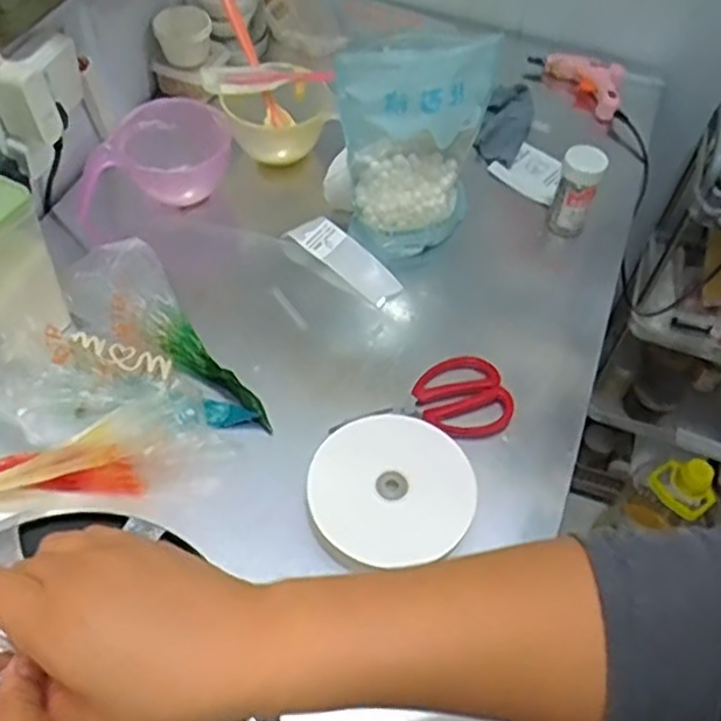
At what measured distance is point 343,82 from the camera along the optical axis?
692 mm

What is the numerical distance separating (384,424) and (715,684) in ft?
1.299

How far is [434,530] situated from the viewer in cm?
60.6

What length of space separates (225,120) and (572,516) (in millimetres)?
1070

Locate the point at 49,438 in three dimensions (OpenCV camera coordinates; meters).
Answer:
(-0.279, 0.070, 0.683)

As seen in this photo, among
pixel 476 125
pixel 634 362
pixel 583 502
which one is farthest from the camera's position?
pixel 583 502

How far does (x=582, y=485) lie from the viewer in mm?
1519

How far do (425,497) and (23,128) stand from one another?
1.571ft

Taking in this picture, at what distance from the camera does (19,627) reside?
0.990 ft

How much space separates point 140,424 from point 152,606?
342 millimetres

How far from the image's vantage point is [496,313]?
1.301m

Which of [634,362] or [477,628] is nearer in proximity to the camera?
[477,628]

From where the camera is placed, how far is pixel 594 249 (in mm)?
1108

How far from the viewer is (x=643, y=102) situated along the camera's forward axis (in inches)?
42.57

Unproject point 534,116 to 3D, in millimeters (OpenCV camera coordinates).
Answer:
(229, -321, 1000)

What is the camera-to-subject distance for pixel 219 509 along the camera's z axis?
636mm

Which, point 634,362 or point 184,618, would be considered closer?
point 184,618

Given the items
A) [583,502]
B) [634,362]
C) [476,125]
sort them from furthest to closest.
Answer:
1. [583,502]
2. [634,362]
3. [476,125]

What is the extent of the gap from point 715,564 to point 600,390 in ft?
3.600

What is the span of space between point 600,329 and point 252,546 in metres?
0.783

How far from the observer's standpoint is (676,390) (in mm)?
1351

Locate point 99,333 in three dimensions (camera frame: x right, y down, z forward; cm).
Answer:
(-25.2, -2.7, 73.7)

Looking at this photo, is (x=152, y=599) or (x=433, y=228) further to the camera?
(x=433, y=228)
